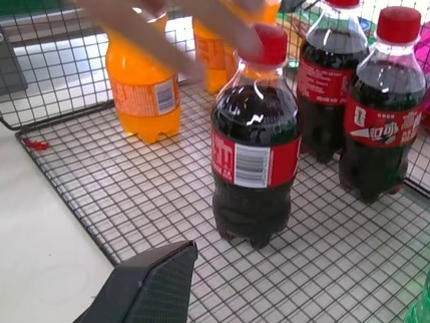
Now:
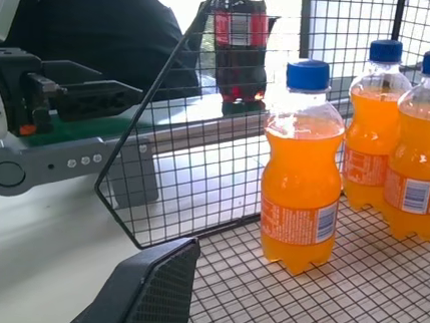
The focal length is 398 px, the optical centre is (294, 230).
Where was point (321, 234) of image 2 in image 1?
[161, 107]
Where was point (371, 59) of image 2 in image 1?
out of view
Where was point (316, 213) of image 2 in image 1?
[152, 88]
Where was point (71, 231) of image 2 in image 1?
out of view
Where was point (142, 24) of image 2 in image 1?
out of view
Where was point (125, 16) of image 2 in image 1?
out of view
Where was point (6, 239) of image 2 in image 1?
out of view
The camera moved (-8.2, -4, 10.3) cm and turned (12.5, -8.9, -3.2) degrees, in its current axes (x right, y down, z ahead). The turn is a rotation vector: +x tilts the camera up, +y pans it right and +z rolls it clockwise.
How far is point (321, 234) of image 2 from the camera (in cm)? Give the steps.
Same point in image 1: (161, 107)
Lens distortion: small
Without the rotation = (161, 107) rotated by (-12.5, 8.9, 3.2) degrees = (235, 195)
Disparity in x = 235 − 321 = -86 px
Pixels from centre = 235 − 294 = -59 px
Depth = (focal length × move right − pixels from centre × move ahead) / disparity = (398 × (-8.2) − (-59) × 10.3) / (-86) = (-3263.6 − (-607.7)) / (-86) = -2655.9 / (-86) = 30.9 cm
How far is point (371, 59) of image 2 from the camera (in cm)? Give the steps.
Same point in image 1: out of view, so can't triangulate
Estimated depth ≈ 35.5 cm
